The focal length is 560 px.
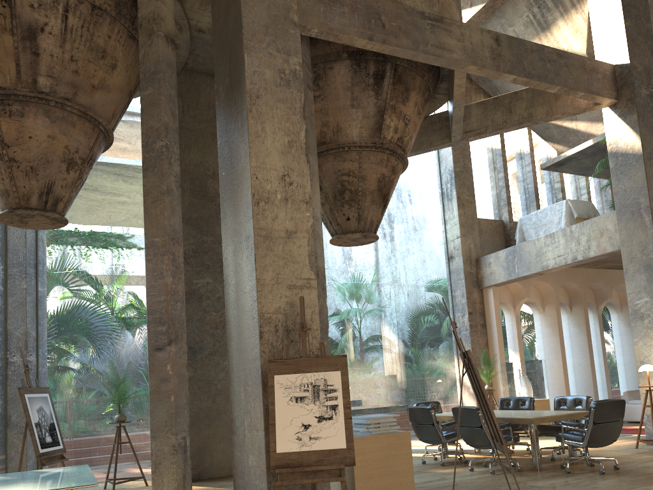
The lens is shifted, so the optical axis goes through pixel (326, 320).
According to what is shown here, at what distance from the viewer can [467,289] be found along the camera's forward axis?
13.0 m

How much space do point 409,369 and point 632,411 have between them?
42431 mm

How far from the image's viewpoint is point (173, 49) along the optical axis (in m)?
6.88

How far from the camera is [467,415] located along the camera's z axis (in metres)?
7.47

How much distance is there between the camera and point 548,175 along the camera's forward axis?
51496 millimetres

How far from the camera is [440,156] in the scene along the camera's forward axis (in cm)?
1374

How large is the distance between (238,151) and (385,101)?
11.9ft

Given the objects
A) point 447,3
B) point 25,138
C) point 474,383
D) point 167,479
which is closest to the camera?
point 474,383

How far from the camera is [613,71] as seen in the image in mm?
9439

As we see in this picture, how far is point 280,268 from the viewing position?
17.6ft

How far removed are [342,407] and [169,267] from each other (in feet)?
9.25

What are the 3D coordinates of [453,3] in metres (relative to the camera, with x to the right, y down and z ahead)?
(1.92, -4.81, 8.50)

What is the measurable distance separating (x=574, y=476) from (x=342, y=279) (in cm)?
4772

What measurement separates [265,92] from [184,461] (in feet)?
13.1

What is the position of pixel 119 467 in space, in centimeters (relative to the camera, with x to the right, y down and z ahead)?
(-1286, 910, 3482)

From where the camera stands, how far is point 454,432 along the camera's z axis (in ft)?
27.6

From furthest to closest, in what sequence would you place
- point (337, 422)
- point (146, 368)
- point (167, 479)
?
1. point (146, 368)
2. point (167, 479)
3. point (337, 422)

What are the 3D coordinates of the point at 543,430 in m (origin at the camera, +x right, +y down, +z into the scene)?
(3.20, 1.62, 8.27)

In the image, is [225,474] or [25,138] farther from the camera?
[225,474]

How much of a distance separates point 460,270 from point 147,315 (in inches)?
338

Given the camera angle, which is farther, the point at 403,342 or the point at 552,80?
the point at 403,342

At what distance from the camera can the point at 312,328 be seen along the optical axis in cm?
541

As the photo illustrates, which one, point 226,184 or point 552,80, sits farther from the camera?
point 552,80
